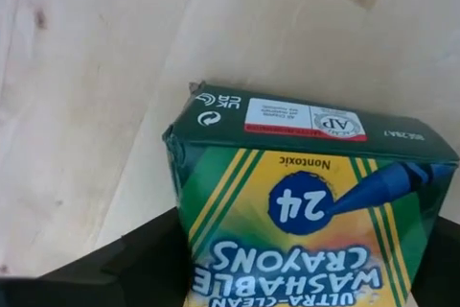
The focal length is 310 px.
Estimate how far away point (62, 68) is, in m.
0.088
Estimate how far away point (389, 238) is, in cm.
7.8
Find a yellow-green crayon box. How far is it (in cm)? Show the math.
Position in the image: (310, 180)
Edge pixels: (178, 206), (440, 206)
Apparent size = 440 - 178 = 262 px
Real size: about 6.2 cm
Depth = focal length * real size / apparent size = 310 * 6.2 / 262 = 7.3 cm
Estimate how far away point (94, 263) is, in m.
0.063
